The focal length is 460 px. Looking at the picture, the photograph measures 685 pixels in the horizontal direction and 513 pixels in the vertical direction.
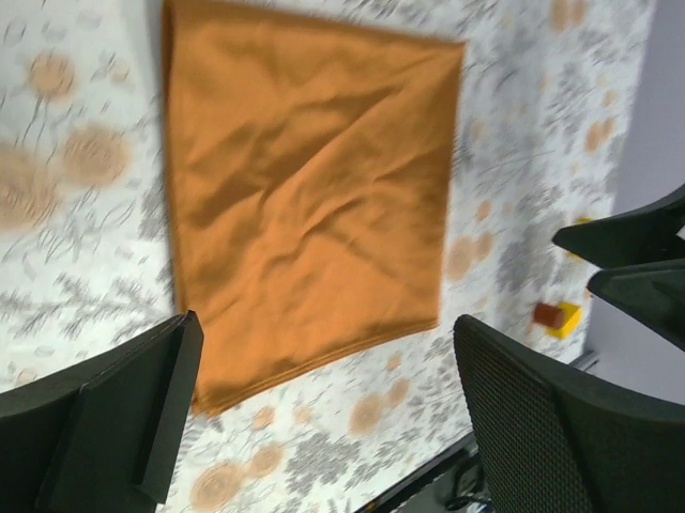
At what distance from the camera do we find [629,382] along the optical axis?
2.584 feet

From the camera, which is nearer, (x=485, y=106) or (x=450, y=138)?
(x=450, y=138)

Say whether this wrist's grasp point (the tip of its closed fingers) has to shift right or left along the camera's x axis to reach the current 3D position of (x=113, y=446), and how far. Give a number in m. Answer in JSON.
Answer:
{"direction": "left", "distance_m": 0.040}

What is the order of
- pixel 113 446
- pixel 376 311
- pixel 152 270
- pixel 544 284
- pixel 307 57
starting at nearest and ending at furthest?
pixel 113 446 < pixel 152 270 < pixel 307 57 < pixel 376 311 < pixel 544 284

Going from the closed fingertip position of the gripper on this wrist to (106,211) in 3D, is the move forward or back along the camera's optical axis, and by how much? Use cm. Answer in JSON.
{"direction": "forward", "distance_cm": 8.2}

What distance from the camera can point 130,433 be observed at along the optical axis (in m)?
0.096

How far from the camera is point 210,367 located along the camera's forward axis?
0.288 metres

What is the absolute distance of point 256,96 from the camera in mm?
267

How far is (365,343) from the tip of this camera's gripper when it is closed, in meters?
0.243

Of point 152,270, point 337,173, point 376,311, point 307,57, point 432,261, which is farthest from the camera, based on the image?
point 432,261

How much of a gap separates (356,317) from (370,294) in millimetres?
22

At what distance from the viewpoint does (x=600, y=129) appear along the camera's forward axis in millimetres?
593

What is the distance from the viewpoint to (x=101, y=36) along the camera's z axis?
21.1 centimetres

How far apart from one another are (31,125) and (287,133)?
0.136 metres

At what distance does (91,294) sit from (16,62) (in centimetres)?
11.2

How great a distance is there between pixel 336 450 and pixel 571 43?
1.563 feet

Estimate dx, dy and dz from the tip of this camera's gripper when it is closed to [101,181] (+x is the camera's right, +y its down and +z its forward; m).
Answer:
(-0.115, -0.058, 0.077)

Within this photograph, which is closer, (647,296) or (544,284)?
(647,296)

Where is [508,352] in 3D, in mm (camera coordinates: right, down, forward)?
(38, 22, 105)

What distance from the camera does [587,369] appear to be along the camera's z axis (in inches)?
31.23

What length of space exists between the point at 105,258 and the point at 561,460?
22.8cm

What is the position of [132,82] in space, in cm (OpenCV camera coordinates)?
(-10.4, -8.6, 22.5)

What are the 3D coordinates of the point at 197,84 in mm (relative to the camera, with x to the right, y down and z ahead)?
(-77, -91, 243)

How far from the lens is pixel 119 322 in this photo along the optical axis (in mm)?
249

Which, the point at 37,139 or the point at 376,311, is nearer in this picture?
the point at 37,139

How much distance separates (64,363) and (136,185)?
10.1cm

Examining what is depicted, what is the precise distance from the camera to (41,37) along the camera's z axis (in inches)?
7.74
